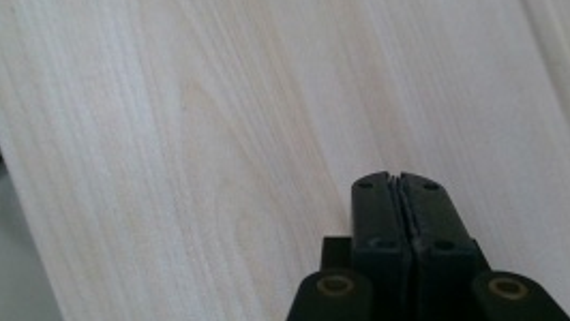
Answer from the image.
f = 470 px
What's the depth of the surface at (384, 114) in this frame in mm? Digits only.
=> 166
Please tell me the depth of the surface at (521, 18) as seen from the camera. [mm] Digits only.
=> 163
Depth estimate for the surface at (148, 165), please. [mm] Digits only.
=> 172
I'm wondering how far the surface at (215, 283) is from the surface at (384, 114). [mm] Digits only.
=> 85
